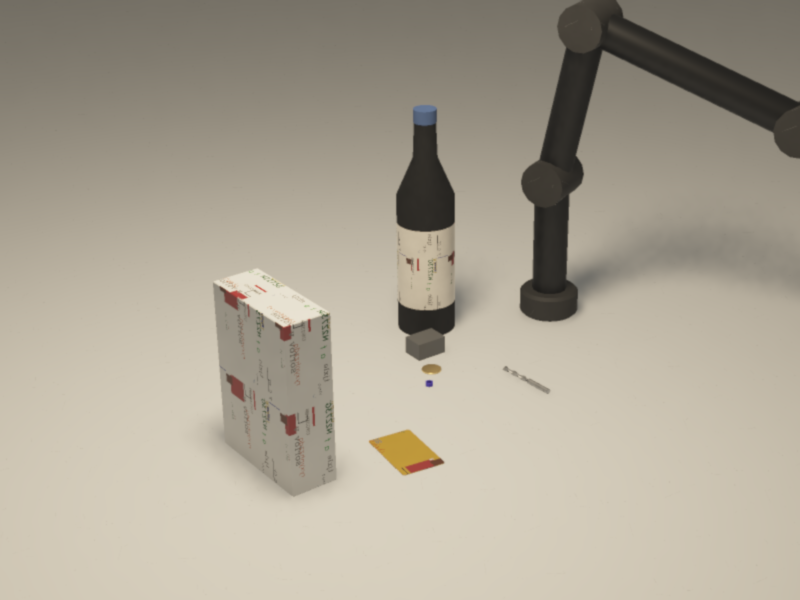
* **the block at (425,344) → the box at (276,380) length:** 0.36 metres.
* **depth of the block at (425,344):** 1.85 metres.
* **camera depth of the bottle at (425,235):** 1.86 metres.
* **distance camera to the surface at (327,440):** 1.58 metres.
